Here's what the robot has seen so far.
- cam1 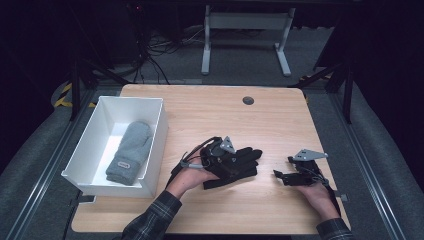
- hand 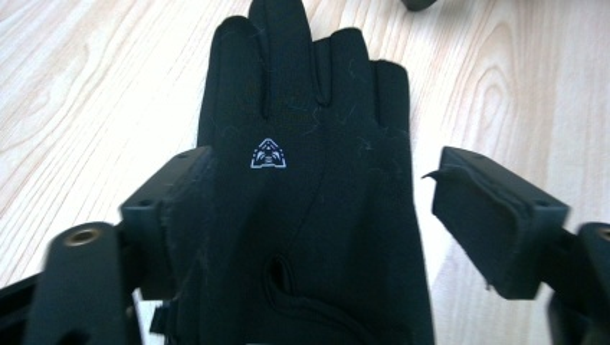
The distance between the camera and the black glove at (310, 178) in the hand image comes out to 15.3 cm.
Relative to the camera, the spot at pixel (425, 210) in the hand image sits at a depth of 15.5 cm.
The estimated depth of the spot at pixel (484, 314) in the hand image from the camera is 14.1 cm.
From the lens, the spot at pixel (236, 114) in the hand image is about 16.4 cm away.
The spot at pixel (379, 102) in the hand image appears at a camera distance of 17.1 cm.
